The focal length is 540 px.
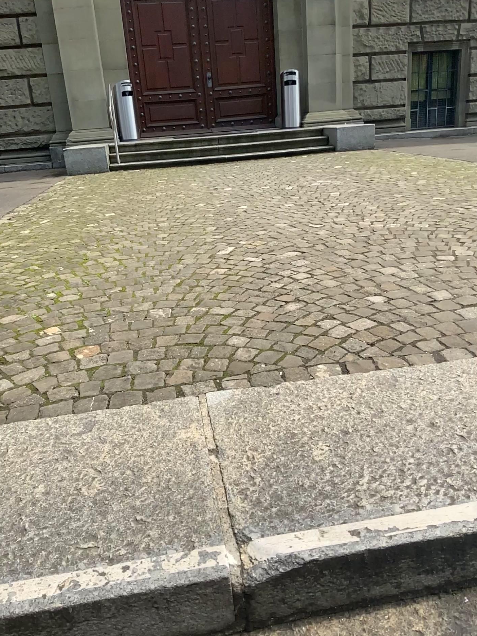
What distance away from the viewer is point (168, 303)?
245 centimetres

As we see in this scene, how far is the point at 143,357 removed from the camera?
1.95 metres

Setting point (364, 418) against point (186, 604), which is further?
point (364, 418)

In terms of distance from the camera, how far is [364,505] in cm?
117

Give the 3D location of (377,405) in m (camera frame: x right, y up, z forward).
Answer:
(0.38, -0.24, 1.49)

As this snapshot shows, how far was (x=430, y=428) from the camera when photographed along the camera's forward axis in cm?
138

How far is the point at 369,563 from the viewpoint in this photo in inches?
42.7

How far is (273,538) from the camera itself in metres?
1.12

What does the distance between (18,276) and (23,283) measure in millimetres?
168

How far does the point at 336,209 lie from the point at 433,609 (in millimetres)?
3276

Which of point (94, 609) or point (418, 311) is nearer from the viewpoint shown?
point (94, 609)

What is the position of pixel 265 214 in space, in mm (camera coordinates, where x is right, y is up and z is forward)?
(202, 772, 4040)

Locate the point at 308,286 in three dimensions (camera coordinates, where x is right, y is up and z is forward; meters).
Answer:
(0.33, 0.15, 2.52)

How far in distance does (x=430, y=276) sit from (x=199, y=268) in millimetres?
1183

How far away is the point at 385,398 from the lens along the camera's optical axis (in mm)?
1530

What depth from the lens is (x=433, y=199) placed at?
4078 millimetres

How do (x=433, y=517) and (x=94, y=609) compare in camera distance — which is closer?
(x=94, y=609)

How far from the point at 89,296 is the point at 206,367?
1.05 metres

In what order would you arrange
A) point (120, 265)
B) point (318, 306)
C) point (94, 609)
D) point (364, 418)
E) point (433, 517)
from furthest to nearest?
point (120, 265) > point (318, 306) > point (364, 418) > point (433, 517) > point (94, 609)

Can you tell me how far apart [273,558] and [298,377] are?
720 millimetres

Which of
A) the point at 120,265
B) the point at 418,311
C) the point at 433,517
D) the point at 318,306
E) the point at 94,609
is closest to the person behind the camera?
the point at 94,609

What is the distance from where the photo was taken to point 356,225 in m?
3.52

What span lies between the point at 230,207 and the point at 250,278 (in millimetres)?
1972
